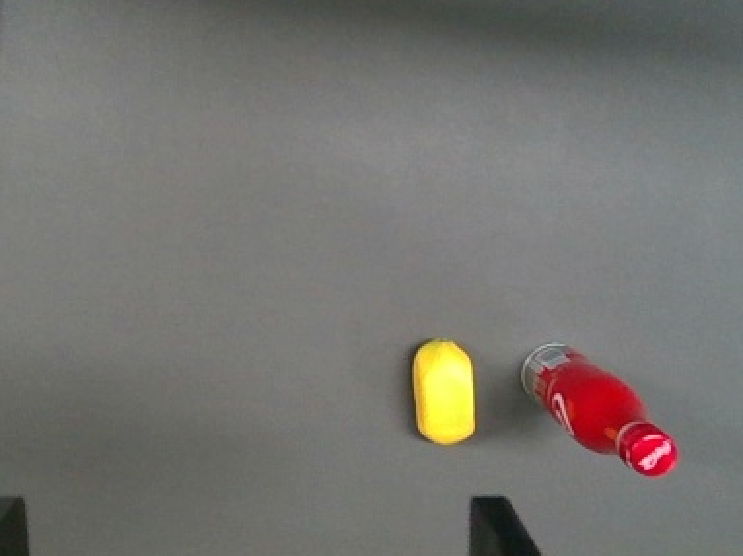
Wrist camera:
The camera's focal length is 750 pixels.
<question>Which is nearer the left edge of the frame, the coke bottle located at (594, 409) or the yellow lemon?</question>
<answer>The yellow lemon</answer>
<question>In a pixel editor, which arrow, left or right, would you hold to drag a marker placed on the coke bottle located at (594, 409) over to the yellow lemon?</question>
<answer>Left</answer>
